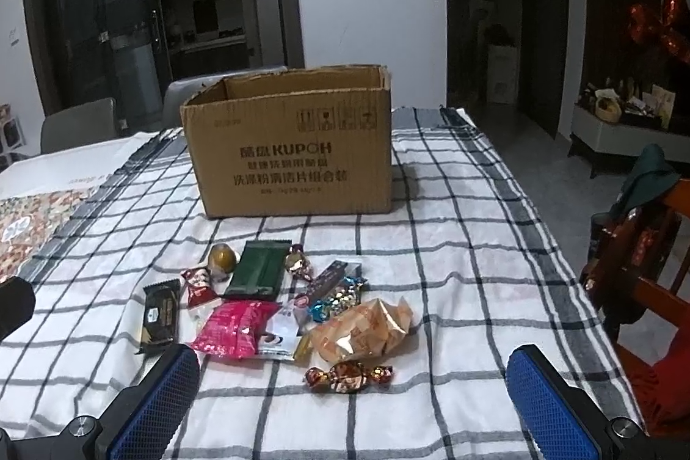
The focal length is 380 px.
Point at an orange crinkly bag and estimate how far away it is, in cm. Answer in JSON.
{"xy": [363, 330], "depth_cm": 25.4}
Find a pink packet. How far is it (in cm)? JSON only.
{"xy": [235, 330], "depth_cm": 27.4}
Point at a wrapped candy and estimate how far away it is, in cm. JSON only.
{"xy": [348, 376], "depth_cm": 24.5}
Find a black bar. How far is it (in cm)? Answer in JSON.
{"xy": [162, 318], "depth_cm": 30.7}
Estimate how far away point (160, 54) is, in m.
1.495
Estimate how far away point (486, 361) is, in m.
0.263
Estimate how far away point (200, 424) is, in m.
0.229
